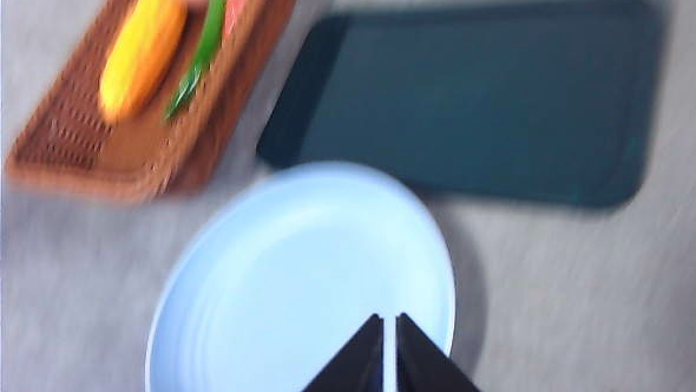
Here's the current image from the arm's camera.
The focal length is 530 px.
**Question:** To bring the orange-yellow corn within the gripper's grasp, should the gripper travel toward the camera image's left side?
**Answer:** yes

**Question:** If someone looks at this photo as it is, which side, right or left, should they search for the orange-yellow corn?
**Answer:** left

